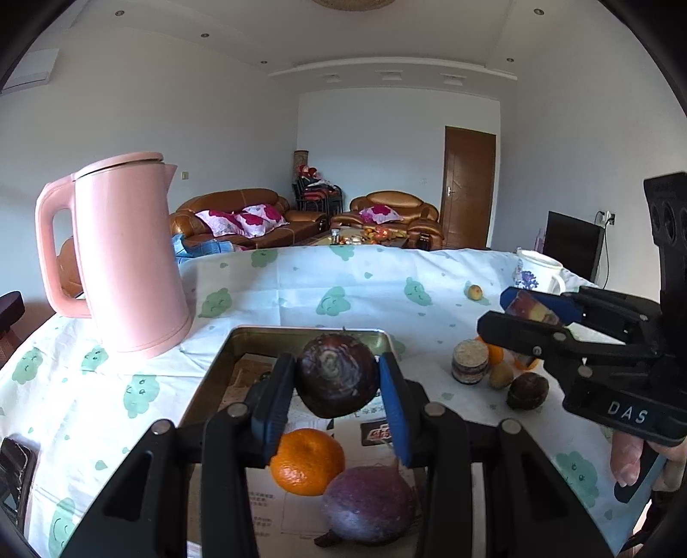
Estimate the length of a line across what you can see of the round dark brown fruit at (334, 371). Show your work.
Physical span ≈ 3.9 cm
Endpoints: (320, 334), (351, 413)
Span in pixels = √((351 - 320)² + (413 - 334)²) = 85 px
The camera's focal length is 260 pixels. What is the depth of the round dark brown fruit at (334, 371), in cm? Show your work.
Distance from the camera = focal length × physical span / span in pixels = 260 × 3.9 / 85 = 11.9 cm
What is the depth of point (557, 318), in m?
0.109
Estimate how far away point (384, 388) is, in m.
0.103
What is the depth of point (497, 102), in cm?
287.5
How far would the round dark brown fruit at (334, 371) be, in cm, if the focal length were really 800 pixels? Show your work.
Distance from the camera = focal length × physical span / span in pixels = 800 × 3.9 / 85 = 36.7 cm
